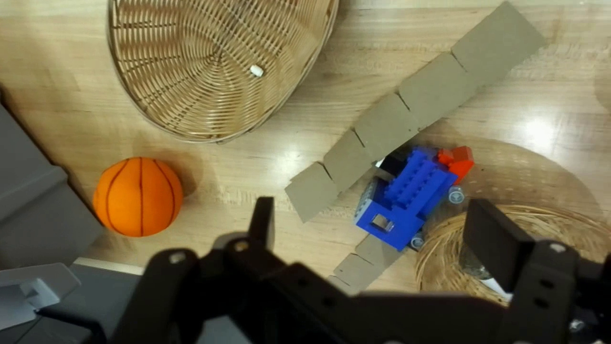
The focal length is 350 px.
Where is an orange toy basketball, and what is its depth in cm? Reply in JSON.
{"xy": [139, 197], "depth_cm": 35.4}
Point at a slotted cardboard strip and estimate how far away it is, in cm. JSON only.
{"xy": [386, 124], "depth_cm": 30.8}
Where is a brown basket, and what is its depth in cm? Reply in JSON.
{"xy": [439, 234], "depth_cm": 28.4}
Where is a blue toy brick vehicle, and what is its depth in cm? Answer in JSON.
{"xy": [405, 200], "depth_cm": 31.0}
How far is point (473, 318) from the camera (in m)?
0.086
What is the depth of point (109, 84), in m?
0.384
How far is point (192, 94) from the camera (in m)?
0.343
